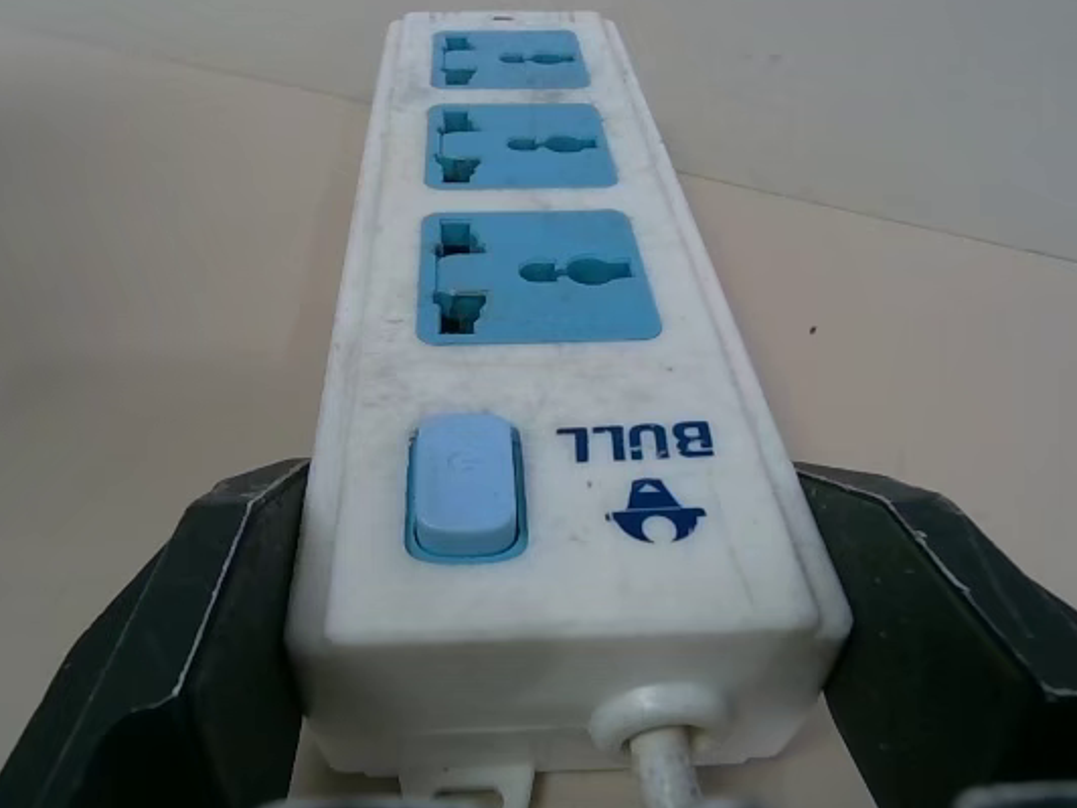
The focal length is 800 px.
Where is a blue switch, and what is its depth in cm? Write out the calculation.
Pixel: (464, 462)
Endpoints: (409, 488), (521, 488)
Size in the image = 521 − 409 = 112 px
Real size ≈ 1.1 cm
Depth = focal length × real size / size in the image = 800 × 1.1 / 112 = 7.9 cm
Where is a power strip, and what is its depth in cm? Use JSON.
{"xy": [563, 561], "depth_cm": 7.9}
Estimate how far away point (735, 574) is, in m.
0.077
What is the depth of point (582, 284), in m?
0.112
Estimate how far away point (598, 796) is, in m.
0.096
